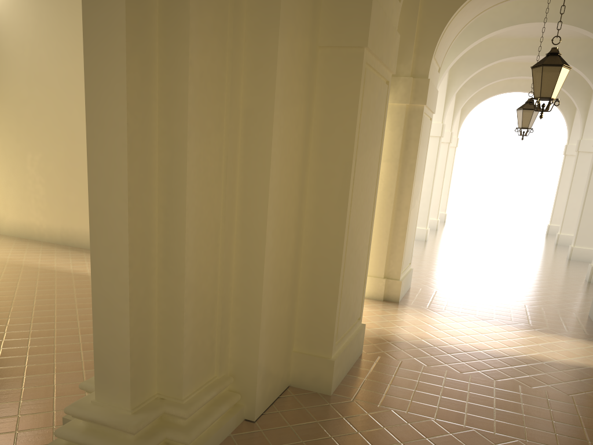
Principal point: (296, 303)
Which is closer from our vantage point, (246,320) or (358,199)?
(246,320)

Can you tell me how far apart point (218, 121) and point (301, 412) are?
293cm

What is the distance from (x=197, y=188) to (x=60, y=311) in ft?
15.8

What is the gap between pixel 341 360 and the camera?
232 inches

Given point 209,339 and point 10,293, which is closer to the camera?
point 209,339

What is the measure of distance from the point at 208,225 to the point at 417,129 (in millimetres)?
6088

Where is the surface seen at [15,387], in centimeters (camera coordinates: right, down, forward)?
(-293, 88, 530)

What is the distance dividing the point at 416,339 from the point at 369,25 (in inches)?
179

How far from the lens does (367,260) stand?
6.56 metres

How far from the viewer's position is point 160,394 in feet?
14.2

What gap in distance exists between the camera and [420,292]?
35.0 feet

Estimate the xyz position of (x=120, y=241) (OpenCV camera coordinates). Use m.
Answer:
(-1.28, -0.45, 3.69)

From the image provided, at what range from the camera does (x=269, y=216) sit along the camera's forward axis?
448 centimetres

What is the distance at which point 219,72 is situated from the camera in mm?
3936

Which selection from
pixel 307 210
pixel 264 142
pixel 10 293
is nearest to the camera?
pixel 264 142

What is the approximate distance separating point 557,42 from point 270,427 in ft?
53.2

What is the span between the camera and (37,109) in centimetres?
1178

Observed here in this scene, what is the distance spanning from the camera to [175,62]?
11.8 feet

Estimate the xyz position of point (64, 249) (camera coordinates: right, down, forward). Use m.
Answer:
(-5.48, -1.28, 11.98)

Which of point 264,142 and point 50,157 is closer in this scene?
point 264,142

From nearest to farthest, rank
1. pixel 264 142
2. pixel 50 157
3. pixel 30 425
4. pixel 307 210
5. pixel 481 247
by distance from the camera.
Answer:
pixel 264 142 → pixel 30 425 → pixel 307 210 → pixel 50 157 → pixel 481 247

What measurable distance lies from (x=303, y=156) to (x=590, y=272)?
439 inches

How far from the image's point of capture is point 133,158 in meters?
3.56
